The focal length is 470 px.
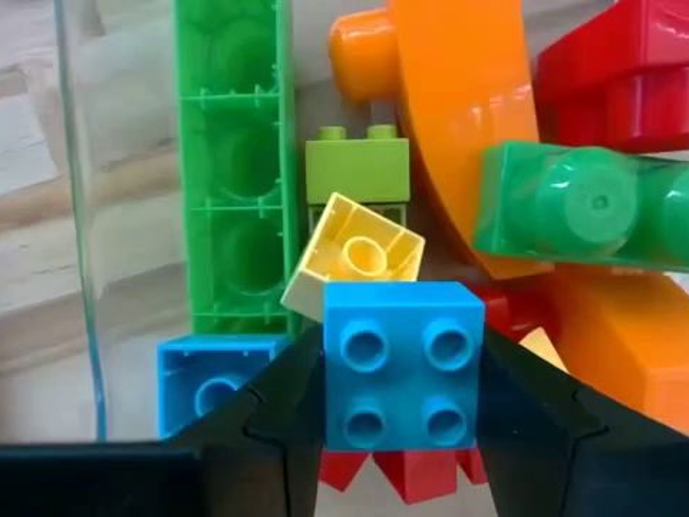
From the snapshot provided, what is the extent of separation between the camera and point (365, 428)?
91mm

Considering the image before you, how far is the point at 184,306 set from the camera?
18.6 centimetres

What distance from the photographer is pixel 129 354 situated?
0.621 ft

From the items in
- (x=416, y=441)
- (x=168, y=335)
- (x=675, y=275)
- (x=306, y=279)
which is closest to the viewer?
(x=416, y=441)

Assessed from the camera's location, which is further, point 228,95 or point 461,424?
point 228,95

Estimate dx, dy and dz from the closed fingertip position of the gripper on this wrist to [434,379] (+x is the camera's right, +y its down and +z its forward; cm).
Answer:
(0.5, 0.3, -2.0)

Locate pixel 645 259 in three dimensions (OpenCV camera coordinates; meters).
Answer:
(0.078, 0.000, 0.117)

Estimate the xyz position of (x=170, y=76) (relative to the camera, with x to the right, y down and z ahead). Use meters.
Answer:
(-0.065, -0.068, 0.175)

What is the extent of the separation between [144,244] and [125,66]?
67 millimetres

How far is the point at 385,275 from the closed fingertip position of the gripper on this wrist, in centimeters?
2.3

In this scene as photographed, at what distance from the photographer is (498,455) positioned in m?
0.082

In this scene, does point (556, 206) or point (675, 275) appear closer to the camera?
point (556, 206)

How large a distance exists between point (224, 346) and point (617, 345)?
0.105 metres

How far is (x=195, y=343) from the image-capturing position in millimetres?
123

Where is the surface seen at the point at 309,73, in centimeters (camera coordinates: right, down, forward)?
(-1.3, -6.8, 17.3)

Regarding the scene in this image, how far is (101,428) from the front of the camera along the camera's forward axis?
0.194 meters

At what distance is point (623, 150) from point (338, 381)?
10.6 centimetres

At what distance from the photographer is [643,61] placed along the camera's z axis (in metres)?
0.113

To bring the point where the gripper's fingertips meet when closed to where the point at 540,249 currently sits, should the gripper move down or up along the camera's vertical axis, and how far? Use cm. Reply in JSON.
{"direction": "up", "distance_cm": 2.2}

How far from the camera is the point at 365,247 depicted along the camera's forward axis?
0.414ft

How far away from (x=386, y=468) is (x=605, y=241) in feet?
0.321

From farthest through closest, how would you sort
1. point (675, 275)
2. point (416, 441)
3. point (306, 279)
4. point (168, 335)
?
1. point (168, 335)
2. point (675, 275)
3. point (306, 279)
4. point (416, 441)

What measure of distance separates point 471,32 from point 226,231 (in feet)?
0.299

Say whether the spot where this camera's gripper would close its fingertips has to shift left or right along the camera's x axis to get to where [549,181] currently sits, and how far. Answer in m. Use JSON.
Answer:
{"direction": "right", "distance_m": 0.036}

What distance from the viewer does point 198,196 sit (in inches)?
5.45

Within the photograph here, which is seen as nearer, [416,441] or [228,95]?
[416,441]

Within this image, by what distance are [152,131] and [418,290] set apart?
0.131 metres
